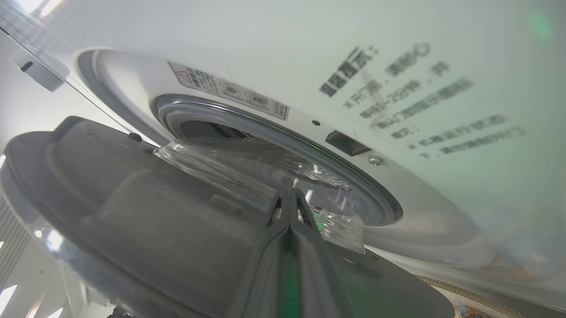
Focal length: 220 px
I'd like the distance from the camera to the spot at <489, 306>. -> about 277 millimetres
